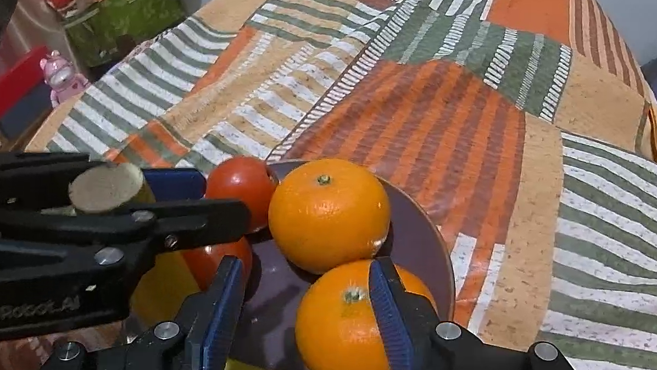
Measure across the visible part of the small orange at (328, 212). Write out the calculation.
True size ≈ 6.4 cm
Edge pixels: (271, 232), (386, 194)
Size in the image = √((386 - 271)² + (232 - 194)²) = 121 px
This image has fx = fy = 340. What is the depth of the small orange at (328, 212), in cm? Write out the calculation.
Distance from the camera = focal length × true size / size in the image = 340 × 6.4 / 121 = 18.0 cm
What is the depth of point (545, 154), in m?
0.207
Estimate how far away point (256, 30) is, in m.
0.399
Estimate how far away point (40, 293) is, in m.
0.056
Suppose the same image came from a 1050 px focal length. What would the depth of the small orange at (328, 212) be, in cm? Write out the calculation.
Distance from the camera = focal length × true size / size in the image = 1050 × 6.4 / 121 = 55.5 cm
